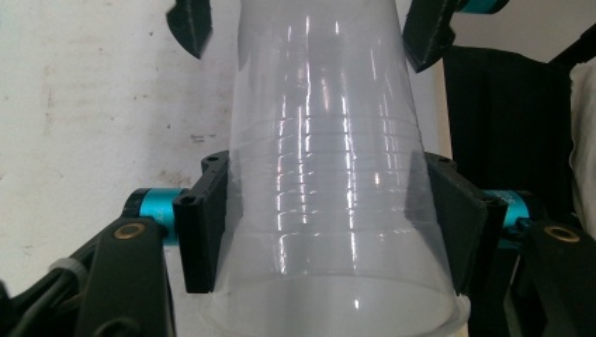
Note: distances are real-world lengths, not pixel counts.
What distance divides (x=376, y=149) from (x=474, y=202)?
1.04 inches

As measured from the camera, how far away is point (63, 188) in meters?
0.192

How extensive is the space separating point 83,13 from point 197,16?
187 millimetres

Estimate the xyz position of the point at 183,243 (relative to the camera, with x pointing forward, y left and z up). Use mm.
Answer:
(75, 28, -18)

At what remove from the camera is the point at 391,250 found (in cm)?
7.2

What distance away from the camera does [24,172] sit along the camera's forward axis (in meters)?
0.192

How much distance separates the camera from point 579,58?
0.423m

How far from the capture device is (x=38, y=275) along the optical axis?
0.183 meters

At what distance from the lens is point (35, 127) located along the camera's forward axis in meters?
0.197

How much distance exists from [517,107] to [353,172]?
0.343 metres

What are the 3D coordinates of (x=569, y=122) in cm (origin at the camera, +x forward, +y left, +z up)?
(32.0, -28.8, 4.9)

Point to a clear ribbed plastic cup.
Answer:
[331, 211]

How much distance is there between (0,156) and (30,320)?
0.654ft

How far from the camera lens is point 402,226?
76 millimetres

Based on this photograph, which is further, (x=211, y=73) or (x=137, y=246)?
(x=211, y=73)

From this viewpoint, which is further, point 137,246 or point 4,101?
point 4,101

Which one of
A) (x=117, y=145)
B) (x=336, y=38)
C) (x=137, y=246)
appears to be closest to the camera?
(x=137, y=246)

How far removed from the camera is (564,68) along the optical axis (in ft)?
1.177
